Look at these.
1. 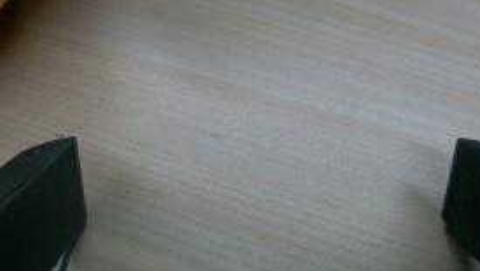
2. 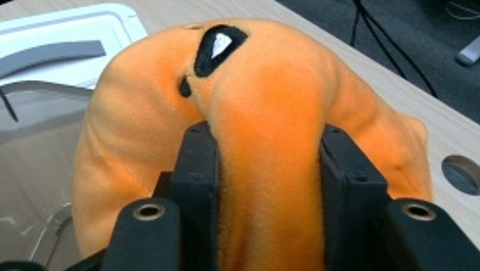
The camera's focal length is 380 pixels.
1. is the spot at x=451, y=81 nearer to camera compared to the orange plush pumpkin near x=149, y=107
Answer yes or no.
No
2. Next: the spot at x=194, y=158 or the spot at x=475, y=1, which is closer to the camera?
spot at x=194, y=158
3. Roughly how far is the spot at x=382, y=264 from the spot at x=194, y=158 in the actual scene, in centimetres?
4.2
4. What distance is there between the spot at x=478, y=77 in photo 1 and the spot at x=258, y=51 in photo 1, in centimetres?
7.1
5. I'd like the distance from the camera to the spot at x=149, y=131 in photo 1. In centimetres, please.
11.2
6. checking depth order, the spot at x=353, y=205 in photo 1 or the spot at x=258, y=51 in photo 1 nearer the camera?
spot at x=353, y=205 in photo 1
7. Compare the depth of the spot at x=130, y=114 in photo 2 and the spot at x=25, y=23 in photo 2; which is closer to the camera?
spot at x=130, y=114 in photo 2
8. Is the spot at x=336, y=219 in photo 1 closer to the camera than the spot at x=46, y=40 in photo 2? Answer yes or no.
Yes
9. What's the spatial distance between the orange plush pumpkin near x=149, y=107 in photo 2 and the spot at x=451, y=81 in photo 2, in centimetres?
164.5
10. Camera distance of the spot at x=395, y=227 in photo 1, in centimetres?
10.1
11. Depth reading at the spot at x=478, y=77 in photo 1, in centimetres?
12.2
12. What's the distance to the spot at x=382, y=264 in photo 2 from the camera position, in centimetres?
7.1
